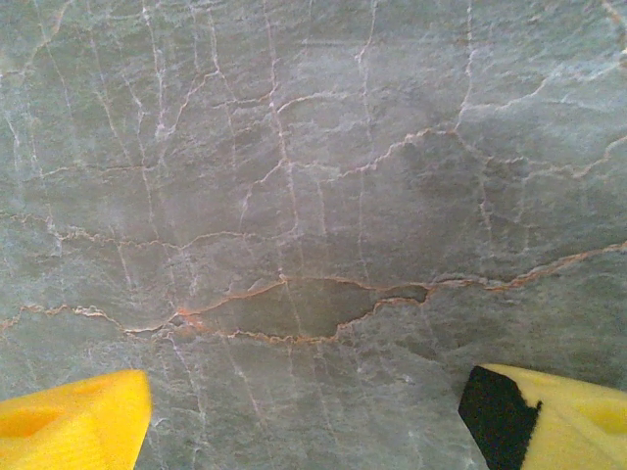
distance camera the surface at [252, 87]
about 98 mm

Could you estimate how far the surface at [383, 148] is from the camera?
about 89 mm

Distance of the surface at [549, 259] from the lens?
about 81 mm

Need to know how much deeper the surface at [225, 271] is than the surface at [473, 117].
about 28 mm

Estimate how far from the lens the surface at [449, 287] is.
about 89 mm

